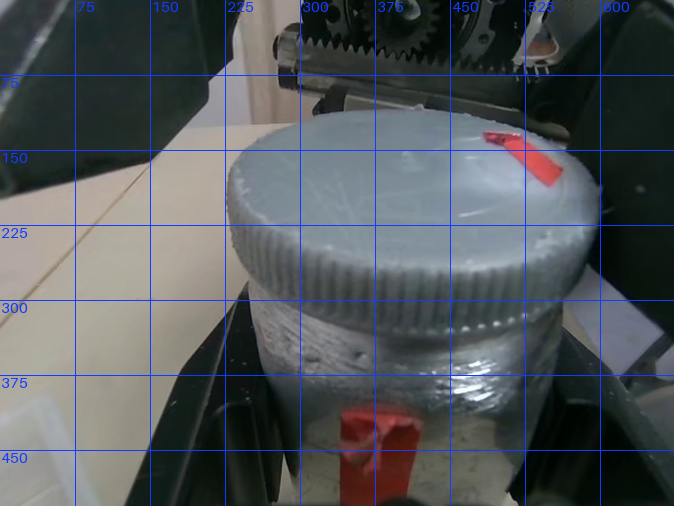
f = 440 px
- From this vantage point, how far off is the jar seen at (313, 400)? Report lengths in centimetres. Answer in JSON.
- {"answer_cm": 5.8}
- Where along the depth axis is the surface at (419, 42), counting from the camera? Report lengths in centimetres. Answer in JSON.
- {"answer_cm": 9.7}
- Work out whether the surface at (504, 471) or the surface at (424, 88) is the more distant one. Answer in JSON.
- {"answer": "surface at (424, 88)"}
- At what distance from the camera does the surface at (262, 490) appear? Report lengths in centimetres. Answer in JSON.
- {"answer_cm": 6.6}
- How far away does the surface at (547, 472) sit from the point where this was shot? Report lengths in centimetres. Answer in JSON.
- {"answer_cm": 6.4}
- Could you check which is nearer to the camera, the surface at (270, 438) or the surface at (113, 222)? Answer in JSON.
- {"answer": "surface at (270, 438)"}
